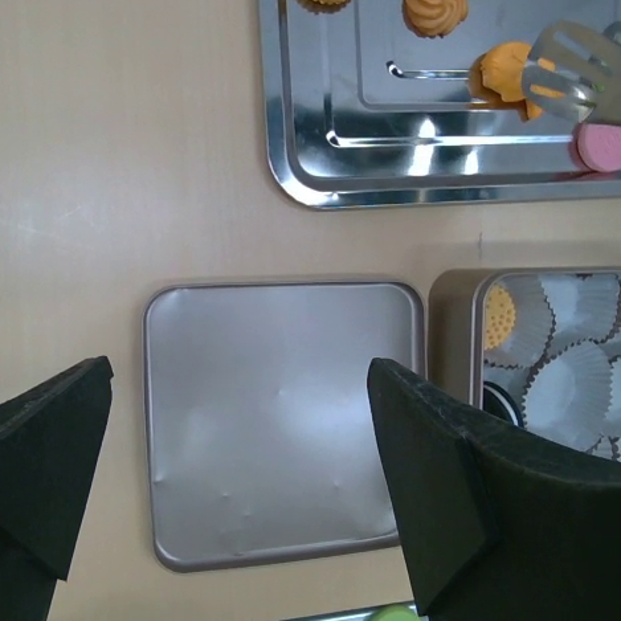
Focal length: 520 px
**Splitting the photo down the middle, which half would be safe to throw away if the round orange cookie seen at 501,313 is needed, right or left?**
Left.

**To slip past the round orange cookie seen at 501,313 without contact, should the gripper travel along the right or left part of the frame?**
Left.

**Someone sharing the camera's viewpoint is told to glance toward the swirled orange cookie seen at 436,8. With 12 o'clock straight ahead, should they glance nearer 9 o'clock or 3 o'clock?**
3 o'clock.

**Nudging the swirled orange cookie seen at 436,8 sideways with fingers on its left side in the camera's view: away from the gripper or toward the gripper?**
Away from the gripper.

